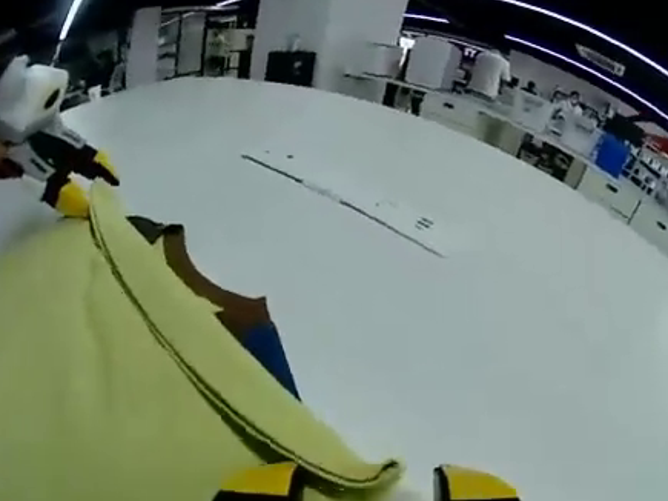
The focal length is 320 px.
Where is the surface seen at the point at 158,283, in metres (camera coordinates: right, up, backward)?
(-0.112, -0.016, -0.184)

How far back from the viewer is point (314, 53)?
2269 mm

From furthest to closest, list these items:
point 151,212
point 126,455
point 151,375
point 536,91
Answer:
point 536,91 > point 151,212 > point 151,375 > point 126,455

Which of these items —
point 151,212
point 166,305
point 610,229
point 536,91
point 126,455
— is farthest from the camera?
point 536,91

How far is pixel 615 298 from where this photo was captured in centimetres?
26.5

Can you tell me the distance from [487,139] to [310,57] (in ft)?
4.94

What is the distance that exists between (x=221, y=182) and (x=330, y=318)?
0.22 meters

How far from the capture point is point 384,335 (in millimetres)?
183

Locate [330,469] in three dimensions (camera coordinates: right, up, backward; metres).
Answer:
(-0.003, -0.084, -0.104)

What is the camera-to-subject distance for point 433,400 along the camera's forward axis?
0.15m

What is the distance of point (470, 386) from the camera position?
158mm

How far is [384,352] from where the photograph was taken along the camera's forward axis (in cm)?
17.3

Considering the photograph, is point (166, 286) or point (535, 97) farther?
point (535, 97)

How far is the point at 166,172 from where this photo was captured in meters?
0.35

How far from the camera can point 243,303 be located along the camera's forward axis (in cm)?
18.4

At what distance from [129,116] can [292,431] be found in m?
0.90

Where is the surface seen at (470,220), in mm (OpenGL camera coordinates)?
(148, 37, -333)

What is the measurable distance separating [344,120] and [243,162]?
32.7cm

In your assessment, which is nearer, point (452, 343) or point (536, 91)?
point (452, 343)

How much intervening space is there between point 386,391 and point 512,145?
440.8cm

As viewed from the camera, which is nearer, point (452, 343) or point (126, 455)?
point (126, 455)

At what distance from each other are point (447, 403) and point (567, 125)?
2.20 meters

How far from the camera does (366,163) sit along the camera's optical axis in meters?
0.43
